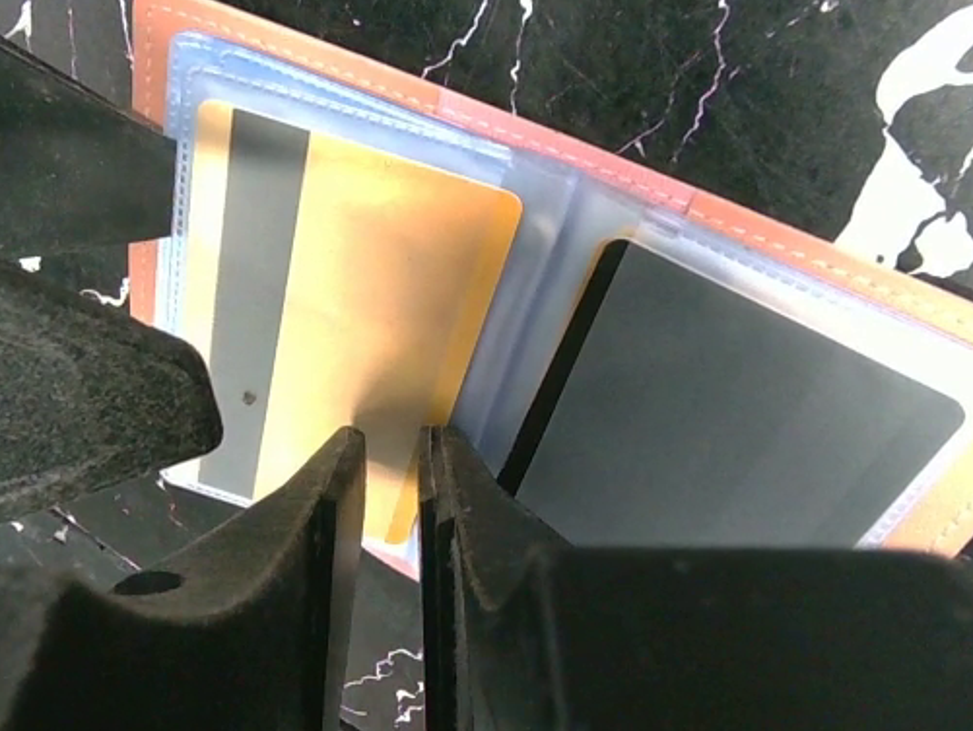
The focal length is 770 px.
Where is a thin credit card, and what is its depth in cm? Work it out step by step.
Position in the image: (342, 273)
Endpoints: (181, 286), (465, 373)
Size in pixels = sqrt((465 - 181)^2 + (373 - 286)^2) = 297 px
True size: about 5.7 cm
Depth = focal length * true size / size in pixels = 770 * 5.7 / 297 = 14.8 cm
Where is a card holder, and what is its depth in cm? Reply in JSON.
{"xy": [872, 321], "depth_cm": 10.9}
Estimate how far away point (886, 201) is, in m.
0.104
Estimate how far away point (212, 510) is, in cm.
20.3
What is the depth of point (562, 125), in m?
0.119
